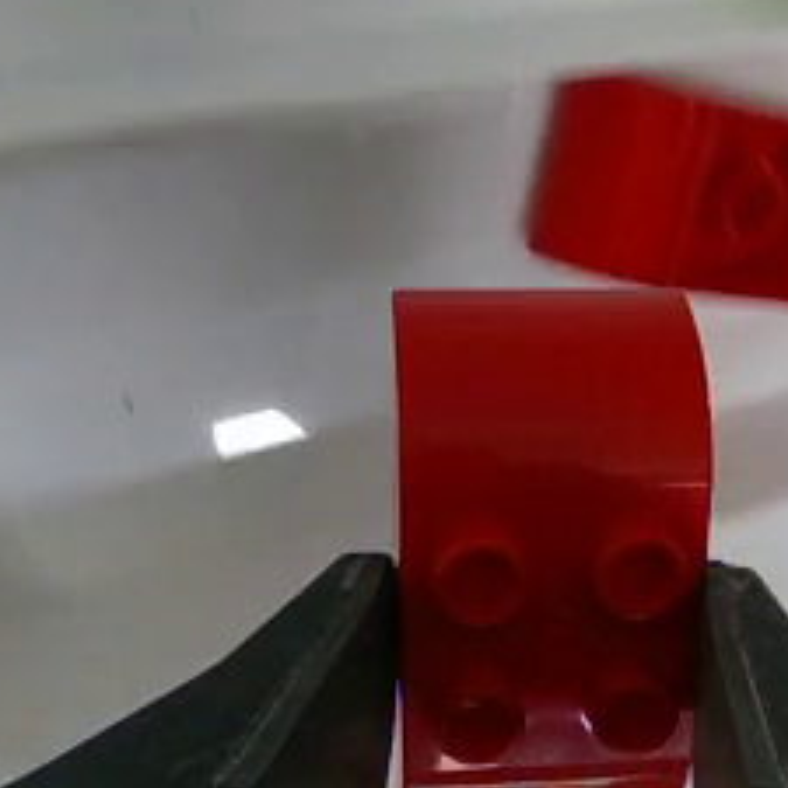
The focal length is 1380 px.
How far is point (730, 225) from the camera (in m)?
0.23
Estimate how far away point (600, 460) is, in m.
0.14
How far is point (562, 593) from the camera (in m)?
0.14
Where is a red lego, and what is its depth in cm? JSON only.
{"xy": [555, 408], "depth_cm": 13.6}
